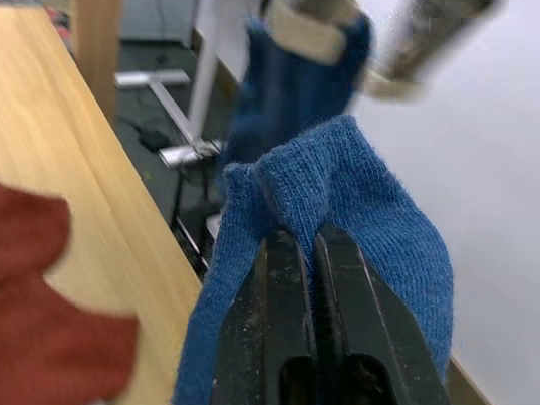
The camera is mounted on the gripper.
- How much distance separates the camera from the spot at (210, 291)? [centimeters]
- 11.1 cm
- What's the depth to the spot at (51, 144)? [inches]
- 12.5 in
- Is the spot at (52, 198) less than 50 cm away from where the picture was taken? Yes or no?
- yes
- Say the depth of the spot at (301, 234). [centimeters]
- 9.5 cm
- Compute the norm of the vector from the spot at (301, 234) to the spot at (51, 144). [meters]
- 0.297 m
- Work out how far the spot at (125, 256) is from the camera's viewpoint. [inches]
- 10.6 in
